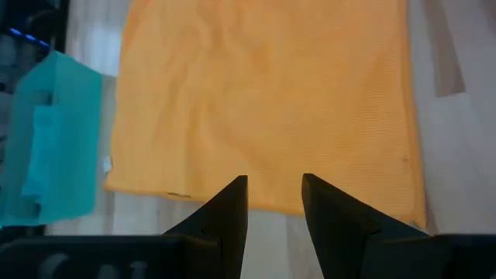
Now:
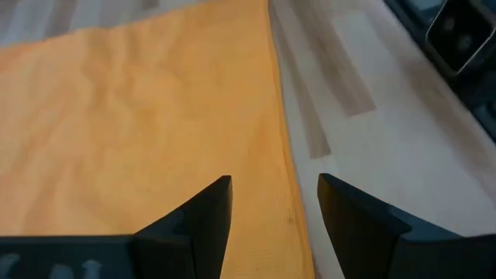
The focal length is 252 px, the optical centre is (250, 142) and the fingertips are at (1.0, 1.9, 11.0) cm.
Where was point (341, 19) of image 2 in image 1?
out of view
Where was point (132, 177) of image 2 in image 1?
[255, 112]
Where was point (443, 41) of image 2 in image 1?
out of view
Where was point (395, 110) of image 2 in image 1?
out of view
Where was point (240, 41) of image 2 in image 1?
out of view
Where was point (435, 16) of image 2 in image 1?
out of view
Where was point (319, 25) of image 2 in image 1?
out of view
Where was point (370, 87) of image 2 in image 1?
out of view
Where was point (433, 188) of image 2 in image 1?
out of view
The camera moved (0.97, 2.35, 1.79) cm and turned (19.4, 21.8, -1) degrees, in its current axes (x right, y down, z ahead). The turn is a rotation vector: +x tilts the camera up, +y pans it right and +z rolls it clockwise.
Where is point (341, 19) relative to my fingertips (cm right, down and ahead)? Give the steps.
Match in image 1: out of view, so can't triangulate
Depth ≈ 23.4 cm
Right of the camera ≈ 8.6 cm
Down from the camera ≈ -11.5 cm
From the fingertips = (right, down, depth) - fingertips = (8.6, -11.5, 23.4) - (1.0, 1.9, 11.0) = (7.6, -13.4, 12.4) cm
Would the fingertips close on that exact spot? no
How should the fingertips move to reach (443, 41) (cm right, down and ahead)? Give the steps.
Match in image 1: out of view, so can't triangulate
Depth ≈ 17.8 cm
Right of the camera ≈ 13.9 cm
Down from the camera ≈ -7.2 cm
From the fingertips = (right, down, depth) - fingertips = (13.9, -7.2, 17.8) - (1.0, 1.9, 11.0) = (12.9, -9.1, 6.8) cm
Would the fingertips close on that exact spot? no
